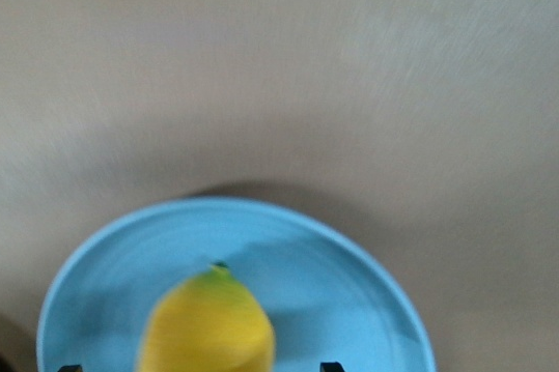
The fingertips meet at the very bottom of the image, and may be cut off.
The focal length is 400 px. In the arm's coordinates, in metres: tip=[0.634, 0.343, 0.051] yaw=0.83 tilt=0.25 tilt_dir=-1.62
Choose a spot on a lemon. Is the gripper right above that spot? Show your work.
Lemon: at (207, 350)
Where the gripper would land: (205, 363)
Offset right in the image ~ 0.001 m
Offset up in the image ~ 0.004 m
Image right, in the arm's axes = (cos(yaw), sin(yaw)) = (cos(0.83), sin(0.83)) = (0.675, 0.738)
Image up, in the arm's axes = (-sin(yaw), cos(yaw)) = (-0.738, 0.675)
Move = offset right * image right + offset up * image up = 0.001 * (0.675, 0.738) + 0.004 * (-0.738, 0.675) = (-0.002, 0.003) m
New position = tip + move = (0.634, 0.343) + (-0.002, 0.003) = (0.632, 0.346) m
Distance to move = sqrt((-0.002)**2 + 0.003**2) = 0.004 m
Lined up (within 0.02 m)? 0.004 < 0.02, so yes
